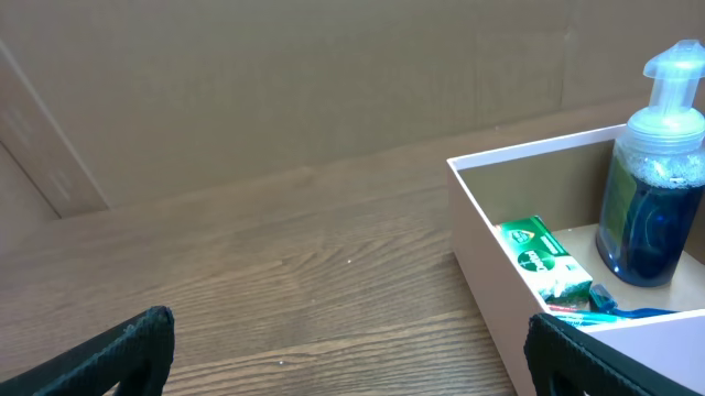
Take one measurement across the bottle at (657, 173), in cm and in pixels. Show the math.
True size ≈ 17.7 cm
Edge pixels: (635, 283), (685, 41)
Apparent size = √((685 - 635)² + (283 - 41)²) = 247 px
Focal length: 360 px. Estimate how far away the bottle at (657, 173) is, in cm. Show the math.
Depth = focal length × true size / apparent size = 360 × 17.7 / 247 = 25.8 cm
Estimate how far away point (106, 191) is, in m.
0.610
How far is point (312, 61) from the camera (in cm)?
53.1
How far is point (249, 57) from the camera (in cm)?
52.1
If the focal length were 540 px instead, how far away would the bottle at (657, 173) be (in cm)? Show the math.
Depth = focal length × true size / apparent size = 540 × 17.7 / 247 = 38.7 cm
